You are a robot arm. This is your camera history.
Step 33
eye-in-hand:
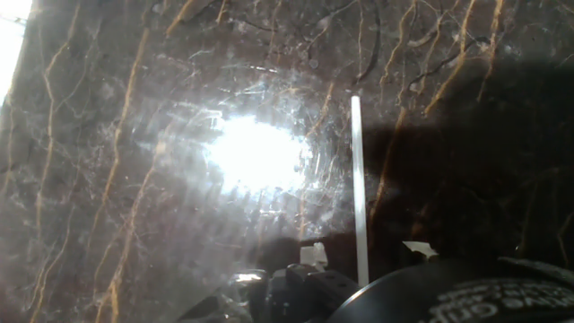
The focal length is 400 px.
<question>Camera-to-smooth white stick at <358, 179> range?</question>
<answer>approx. 22.2cm</answer>
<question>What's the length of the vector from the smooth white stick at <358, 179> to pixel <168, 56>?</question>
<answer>approx. 12.5cm</answer>
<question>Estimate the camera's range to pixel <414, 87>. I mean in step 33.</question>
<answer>approx. 22.0cm</answer>
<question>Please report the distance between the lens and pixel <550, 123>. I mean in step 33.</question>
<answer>approx. 21.8cm</answer>
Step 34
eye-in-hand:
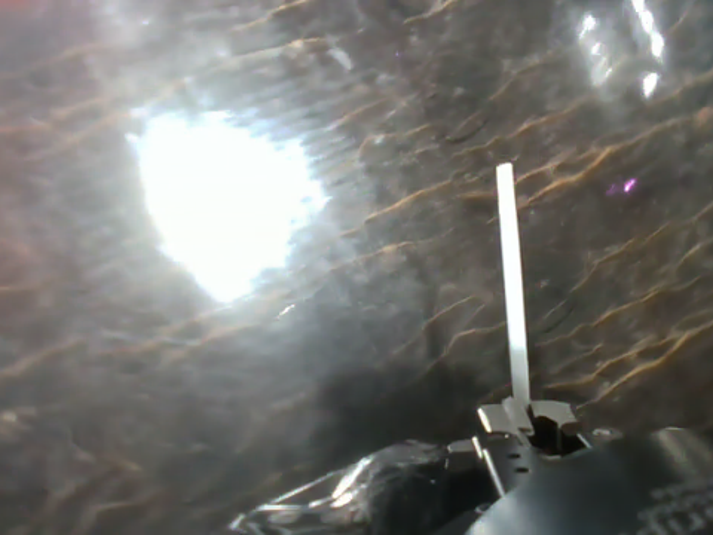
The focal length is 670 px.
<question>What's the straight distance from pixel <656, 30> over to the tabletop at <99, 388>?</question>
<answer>approx. 45.6cm</answer>
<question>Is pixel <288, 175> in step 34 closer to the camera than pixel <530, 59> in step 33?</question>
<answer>no</answer>
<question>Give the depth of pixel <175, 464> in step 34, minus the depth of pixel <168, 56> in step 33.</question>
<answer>21.7cm</answer>
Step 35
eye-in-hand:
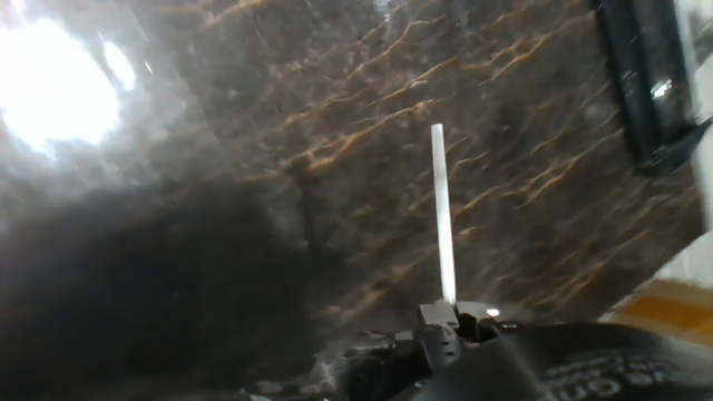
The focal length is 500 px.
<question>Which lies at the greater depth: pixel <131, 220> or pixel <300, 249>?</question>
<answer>pixel <300, 249></answer>
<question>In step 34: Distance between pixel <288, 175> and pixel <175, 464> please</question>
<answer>approx. 19.9cm</answer>
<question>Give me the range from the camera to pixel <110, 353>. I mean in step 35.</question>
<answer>approx. 38.1cm</answer>
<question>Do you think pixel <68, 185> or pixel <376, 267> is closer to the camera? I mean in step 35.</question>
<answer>pixel <68, 185></answer>
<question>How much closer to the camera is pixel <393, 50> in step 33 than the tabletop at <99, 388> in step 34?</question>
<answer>21.6cm</answer>
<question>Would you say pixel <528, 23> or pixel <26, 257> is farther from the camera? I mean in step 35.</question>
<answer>pixel <528, 23></answer>
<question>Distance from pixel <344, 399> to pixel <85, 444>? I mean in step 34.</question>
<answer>approx. 16.3cm</answer>
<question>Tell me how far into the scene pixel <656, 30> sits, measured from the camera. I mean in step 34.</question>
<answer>approx. 48.0cm</answer>
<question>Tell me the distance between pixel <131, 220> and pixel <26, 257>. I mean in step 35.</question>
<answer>approx. 7.0cm</answer>
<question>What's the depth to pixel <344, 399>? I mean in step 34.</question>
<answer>approx. 45.2cm</answer>
